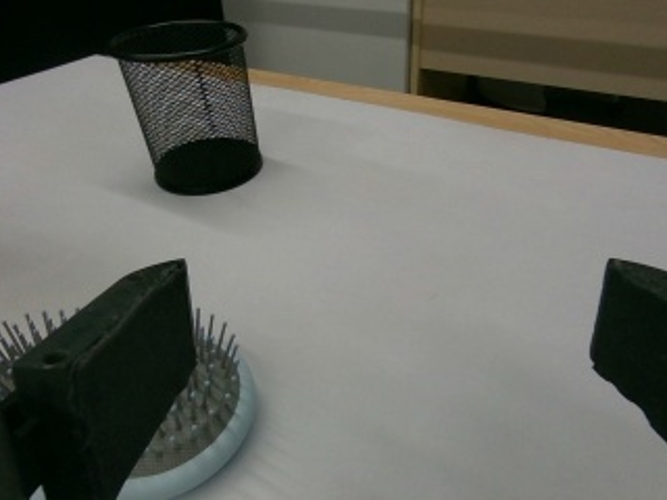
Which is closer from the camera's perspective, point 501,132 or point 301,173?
point 301,173

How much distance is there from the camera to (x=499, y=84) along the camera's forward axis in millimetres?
1778

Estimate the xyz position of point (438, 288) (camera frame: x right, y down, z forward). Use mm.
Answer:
(55, 20, 233)

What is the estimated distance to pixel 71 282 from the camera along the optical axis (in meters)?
0.256

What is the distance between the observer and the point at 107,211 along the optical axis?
31.4 centimetres

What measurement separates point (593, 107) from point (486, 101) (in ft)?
1.350

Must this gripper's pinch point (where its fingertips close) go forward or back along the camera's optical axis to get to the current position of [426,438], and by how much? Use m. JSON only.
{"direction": "forward", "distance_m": 0.058}

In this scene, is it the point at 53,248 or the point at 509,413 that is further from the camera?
the point at 53,248

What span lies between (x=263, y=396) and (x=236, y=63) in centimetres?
21.3

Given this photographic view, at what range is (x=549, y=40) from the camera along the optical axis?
3.989 feet

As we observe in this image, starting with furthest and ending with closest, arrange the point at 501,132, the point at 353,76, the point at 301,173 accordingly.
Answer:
the point at 353,76 → the point at 501,132 → the point at 301,173

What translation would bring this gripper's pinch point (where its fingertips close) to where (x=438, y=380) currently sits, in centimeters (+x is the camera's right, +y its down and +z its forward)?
(3.1, 4.9, 7.8)

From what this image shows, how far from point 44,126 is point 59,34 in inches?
44.46

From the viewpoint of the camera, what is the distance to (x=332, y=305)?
0.230m

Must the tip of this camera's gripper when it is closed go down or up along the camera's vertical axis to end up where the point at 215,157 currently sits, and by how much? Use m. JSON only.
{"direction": "up", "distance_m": 0.070}

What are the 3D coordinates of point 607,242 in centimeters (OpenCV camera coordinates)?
(15.8, -0.4, 25.4)

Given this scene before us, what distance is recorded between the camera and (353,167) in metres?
0.343

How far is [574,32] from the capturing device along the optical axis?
116.9 centimetres

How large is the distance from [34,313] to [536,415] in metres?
0.244

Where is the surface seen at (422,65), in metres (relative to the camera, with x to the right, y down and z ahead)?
(0.287, -0.593, 1.443)

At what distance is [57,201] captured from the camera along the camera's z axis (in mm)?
330

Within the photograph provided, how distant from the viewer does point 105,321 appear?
0.232 feet

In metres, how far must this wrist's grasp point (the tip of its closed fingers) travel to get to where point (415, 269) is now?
0.138

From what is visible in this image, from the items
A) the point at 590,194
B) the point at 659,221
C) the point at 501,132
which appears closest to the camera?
the point at 659,221

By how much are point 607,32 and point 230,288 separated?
130.3 centimetres

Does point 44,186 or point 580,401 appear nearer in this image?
point 580,401
